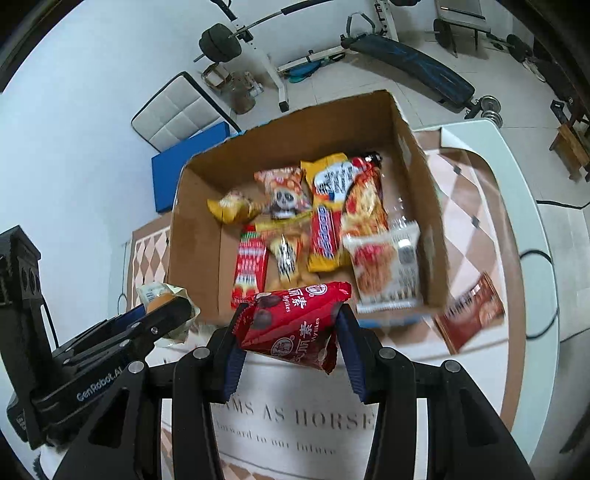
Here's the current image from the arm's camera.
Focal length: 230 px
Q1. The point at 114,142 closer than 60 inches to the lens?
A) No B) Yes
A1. B) Yes

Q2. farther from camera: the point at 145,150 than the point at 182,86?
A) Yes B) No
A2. A) Yes

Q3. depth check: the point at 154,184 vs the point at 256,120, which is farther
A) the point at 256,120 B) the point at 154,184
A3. A) the point at 256,120

